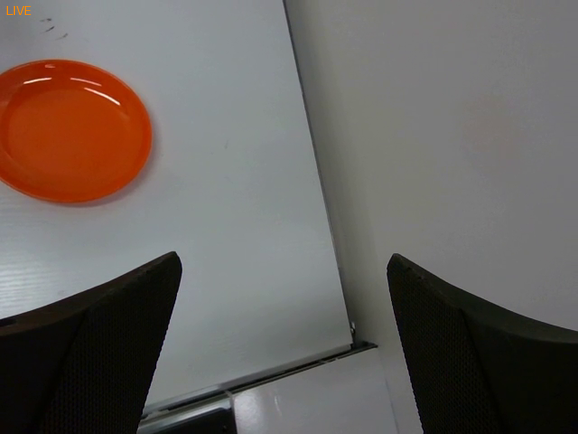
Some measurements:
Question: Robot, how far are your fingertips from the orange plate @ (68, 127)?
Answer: 32.3 cm

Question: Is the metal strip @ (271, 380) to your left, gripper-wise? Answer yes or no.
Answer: yes

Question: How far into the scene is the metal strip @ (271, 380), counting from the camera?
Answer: 38.6 cm

